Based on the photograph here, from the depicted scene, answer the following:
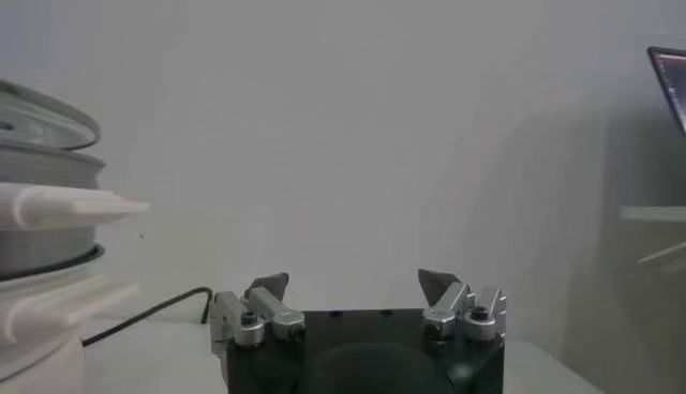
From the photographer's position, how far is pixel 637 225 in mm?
587

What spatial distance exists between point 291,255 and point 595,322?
513 millimetres

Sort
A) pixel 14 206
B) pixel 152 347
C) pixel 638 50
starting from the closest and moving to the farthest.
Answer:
pixel 14 206 → pixel 152 347 → pixel 638 50

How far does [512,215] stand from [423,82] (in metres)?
0.26

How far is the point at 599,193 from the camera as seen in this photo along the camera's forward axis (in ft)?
1.91

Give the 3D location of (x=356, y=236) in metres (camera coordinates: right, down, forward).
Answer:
(0.017, 0.051, 0.546)

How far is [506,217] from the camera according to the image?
1.857ft

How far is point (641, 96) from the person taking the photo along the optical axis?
59.4 centimetres

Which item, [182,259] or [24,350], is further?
[182,259]

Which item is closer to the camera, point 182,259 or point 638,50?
point 182,259

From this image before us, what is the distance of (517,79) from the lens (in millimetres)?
565

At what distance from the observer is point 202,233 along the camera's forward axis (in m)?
0.52

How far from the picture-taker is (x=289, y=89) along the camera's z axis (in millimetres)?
550

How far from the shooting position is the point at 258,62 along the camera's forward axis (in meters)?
0.55

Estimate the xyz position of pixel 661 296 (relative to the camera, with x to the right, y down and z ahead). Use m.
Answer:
(0.536, 0.157, 0.593)

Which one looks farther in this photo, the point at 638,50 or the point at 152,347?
the point at 638,50

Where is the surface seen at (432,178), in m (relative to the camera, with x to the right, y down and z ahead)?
(0.137, -0.039, 0.558)

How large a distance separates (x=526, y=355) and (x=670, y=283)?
12.44 inches

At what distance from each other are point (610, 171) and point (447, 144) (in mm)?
286

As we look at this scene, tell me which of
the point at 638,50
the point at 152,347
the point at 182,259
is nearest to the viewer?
the point at 152,347

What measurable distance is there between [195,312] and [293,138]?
302 millimetres

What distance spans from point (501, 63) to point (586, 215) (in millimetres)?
287

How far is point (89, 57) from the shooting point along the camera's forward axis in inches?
20.91
